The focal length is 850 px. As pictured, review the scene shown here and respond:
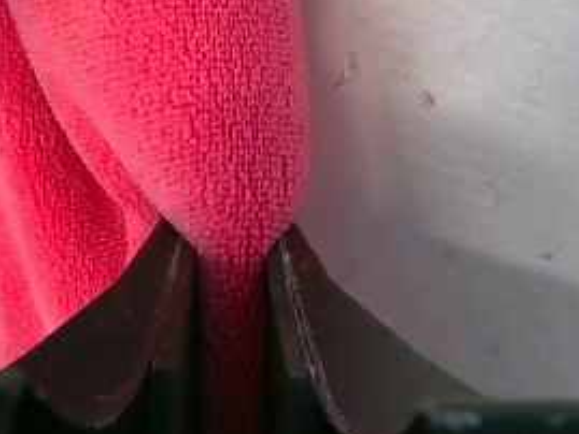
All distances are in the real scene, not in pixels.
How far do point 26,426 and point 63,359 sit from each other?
45mm

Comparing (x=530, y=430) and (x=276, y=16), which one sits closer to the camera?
(x=530, y=430)

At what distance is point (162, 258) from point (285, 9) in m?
0.045

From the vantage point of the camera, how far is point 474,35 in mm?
135

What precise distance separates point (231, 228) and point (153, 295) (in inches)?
1.07

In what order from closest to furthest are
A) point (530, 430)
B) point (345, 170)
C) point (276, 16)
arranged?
point (530, 430)
point (276, 16)
point (345, 170)

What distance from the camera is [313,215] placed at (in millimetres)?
159

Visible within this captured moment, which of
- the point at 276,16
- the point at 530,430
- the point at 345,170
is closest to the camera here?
the point at 530,430

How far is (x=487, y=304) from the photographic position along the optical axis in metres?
0.148

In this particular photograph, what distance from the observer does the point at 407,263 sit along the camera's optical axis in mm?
153

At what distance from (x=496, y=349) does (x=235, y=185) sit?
5.6 cm

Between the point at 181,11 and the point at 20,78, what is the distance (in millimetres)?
49

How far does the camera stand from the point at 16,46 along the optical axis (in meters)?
0.158

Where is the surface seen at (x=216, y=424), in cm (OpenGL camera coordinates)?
(-1.1, -3.1, -13.1)

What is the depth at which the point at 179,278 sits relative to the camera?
0.112 m

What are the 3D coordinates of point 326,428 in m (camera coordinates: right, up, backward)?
(0.002, -0.014, -0.058)

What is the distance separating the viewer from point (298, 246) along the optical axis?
0.416 ft

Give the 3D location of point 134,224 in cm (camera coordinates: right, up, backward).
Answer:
(-2.7, -0.1, -14.6)

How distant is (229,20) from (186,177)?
2.5cm

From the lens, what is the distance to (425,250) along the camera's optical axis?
15.1 cm

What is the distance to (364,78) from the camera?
0.146 metres

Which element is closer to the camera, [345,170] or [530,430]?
[530,430]
